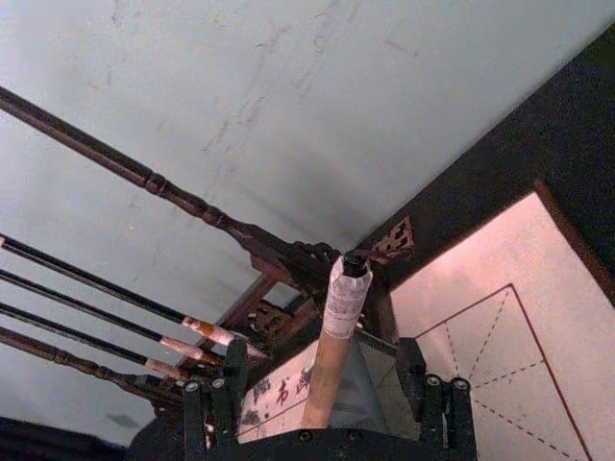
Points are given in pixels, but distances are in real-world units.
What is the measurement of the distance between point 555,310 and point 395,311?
4.88 inches

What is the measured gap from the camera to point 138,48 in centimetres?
28.9

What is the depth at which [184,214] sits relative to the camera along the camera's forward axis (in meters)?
0.402

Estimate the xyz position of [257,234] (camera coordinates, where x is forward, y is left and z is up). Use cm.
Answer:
(25.9, 3.3, -0.3)

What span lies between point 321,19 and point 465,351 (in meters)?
0.246

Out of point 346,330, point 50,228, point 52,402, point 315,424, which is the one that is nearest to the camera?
point 346,330

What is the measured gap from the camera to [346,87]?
30.3 centimetres

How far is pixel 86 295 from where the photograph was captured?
1.661 feet

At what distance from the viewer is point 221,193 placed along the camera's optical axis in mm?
381

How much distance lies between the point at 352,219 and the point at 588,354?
0.245 m

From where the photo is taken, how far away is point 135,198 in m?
0.390

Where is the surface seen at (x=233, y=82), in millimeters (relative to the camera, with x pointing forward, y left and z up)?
(304, 57, 120)

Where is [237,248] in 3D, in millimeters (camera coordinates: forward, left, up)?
(432, 77, -20)

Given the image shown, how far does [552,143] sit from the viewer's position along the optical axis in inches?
9.99

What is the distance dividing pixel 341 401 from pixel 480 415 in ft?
0.246

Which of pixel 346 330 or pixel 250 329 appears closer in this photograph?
pixel 346 330

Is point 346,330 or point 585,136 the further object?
point 585,136

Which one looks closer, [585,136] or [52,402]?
[585,136]

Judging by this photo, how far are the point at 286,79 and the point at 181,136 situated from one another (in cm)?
11.1

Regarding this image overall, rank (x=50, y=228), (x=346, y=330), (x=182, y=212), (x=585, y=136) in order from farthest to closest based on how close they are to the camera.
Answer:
(x=50, y=228) → (x=182, y=212) → (x=585, y=136) → (x=346, y=330)

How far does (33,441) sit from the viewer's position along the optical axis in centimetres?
81.7

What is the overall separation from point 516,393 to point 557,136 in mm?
170

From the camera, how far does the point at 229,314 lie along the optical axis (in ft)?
1.029
